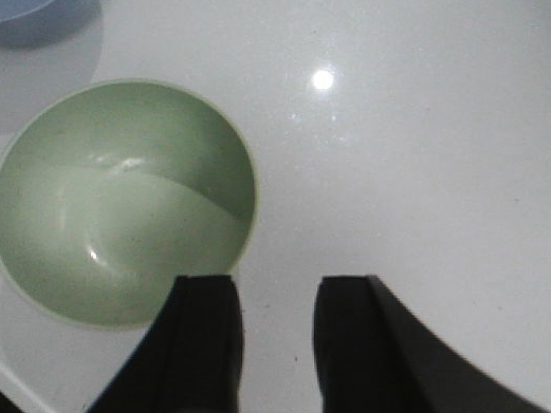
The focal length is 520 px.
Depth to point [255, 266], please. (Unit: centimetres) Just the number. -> 31.1
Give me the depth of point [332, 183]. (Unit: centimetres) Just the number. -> 33.0
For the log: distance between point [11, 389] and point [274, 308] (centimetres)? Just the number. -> 14.8
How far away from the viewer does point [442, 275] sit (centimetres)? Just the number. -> 31.8
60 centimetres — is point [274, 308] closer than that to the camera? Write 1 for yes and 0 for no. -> 1
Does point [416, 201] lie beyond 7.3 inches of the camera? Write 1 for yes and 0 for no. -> 1
